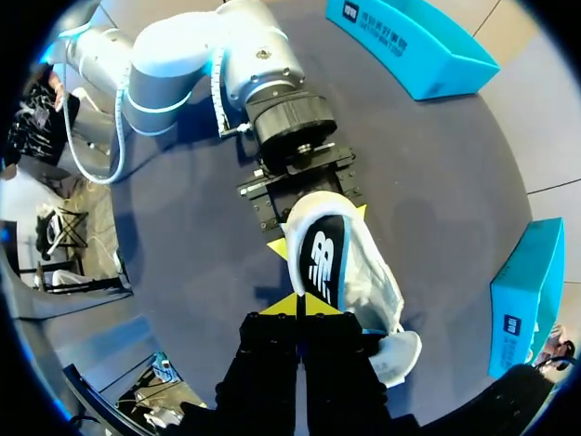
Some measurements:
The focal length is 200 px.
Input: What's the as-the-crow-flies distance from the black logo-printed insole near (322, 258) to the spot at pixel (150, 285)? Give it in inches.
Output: 12.0 inches
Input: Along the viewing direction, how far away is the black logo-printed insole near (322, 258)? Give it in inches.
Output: 6.2 inches
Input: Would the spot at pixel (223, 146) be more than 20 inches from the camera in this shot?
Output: No
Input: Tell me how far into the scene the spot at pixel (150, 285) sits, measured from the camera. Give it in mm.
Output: 262 millimetres
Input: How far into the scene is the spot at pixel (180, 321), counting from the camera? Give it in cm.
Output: 25.4 centimetres
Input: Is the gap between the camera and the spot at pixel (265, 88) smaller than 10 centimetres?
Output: No
